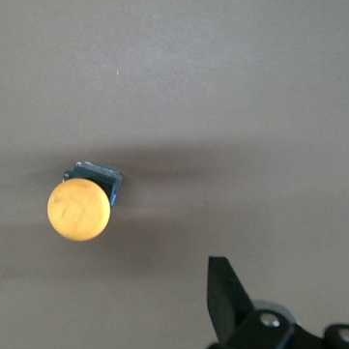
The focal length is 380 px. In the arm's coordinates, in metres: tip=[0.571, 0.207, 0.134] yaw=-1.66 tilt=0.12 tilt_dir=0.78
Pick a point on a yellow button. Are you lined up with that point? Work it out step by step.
Yellow button: pixel (78, 207)
Where the gripper would land: (127, 196)
Gap right in the picture: about -0.024 m
Gap up in the picture: about 0.010 m, ignoring height (the point only appears below the landing spot because of the viewpoint)
Picture right, in the arm's axes = (cos(yaw), sin(yaw)) = (cos(-1.66), sin(-1.66)) = (-0.089, -0.996)
Picture up, in the arm's axes = (-sin(yaw), cos(yaw)) = (0.996, -0.089)
Move = gap right * picture right + gap up * picture up = -0.024 * (-0.089, -0.996) + 0.010 * (0.996, -0.089) = (0.012, 0.023) m
Goal = tip + move = (0.571, 0.207) + (0.012, 0.023) = (0.583, 0.230) m
Length of the move = sqrt(0.012^2 + 0.023^2) = 0.026 m
Lined up (within 0.02 m)? 0.026 >= 0.02, so no
